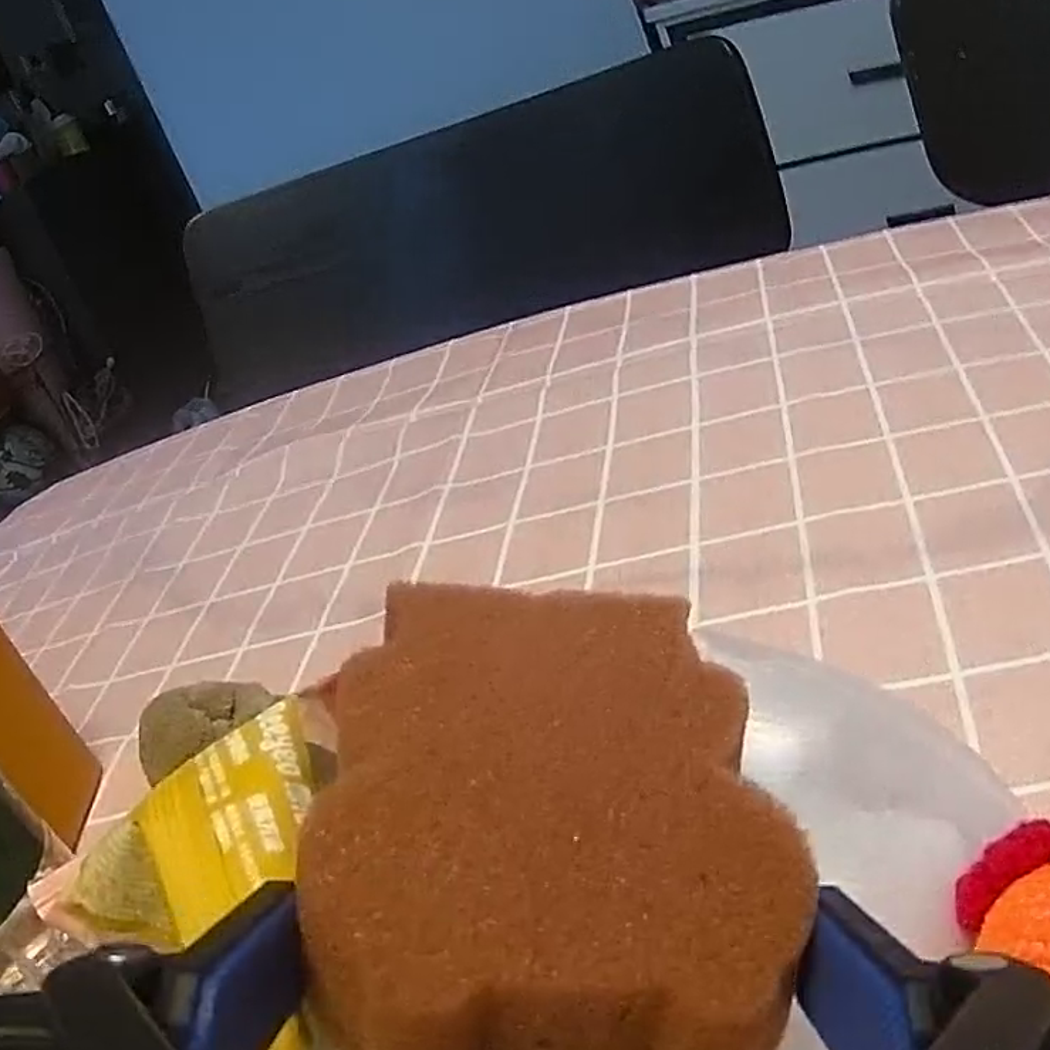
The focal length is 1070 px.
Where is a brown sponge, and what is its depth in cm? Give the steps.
Location: (551, 902)
Edge pixels: (299, 866), (814, 893)
Apparent span = √((814 - 299)² + (893 - 866)²) = 516 px
Real span ≈ 6.5 cm
Depth = focal length · real span / apparent span = 1070 · 6.5 / 516 = 13.5 cm
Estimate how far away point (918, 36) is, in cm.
57.6
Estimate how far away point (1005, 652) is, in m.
0.275
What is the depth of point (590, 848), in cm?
13.6
